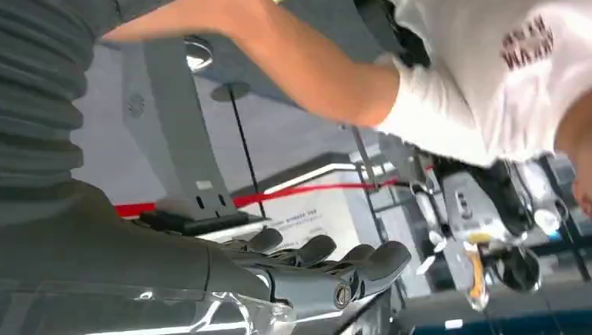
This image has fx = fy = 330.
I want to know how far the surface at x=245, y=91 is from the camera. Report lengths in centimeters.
Approximately 245.6 cm.
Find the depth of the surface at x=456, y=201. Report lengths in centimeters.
It's 159.8 cm away.
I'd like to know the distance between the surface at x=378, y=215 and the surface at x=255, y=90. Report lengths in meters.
3.990 m or so.
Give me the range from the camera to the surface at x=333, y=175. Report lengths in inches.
I'd estimate 210.5 in.
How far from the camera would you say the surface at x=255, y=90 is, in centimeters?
Around 251.7 cm.
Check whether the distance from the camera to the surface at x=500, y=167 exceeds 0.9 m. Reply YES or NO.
YES
